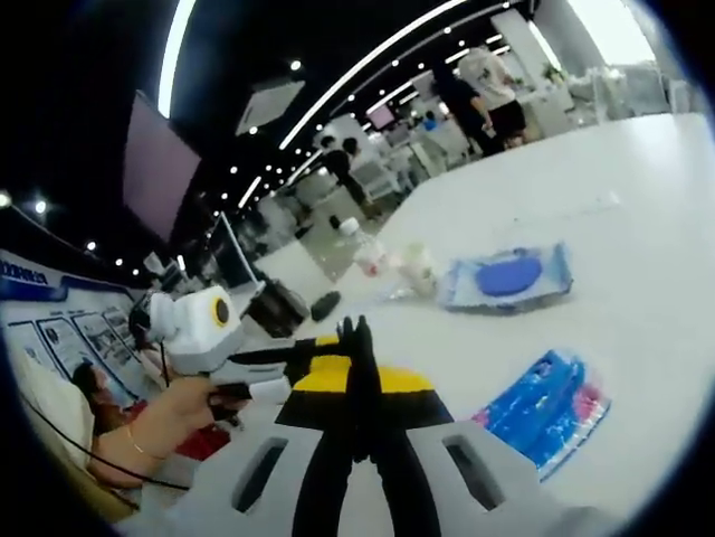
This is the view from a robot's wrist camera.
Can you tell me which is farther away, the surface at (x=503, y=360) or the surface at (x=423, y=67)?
The surface at (x=423, y=67).
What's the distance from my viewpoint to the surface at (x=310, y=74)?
Roughly 2.74 meters.
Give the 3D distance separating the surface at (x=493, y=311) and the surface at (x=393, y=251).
Roughly 0.39 meters.
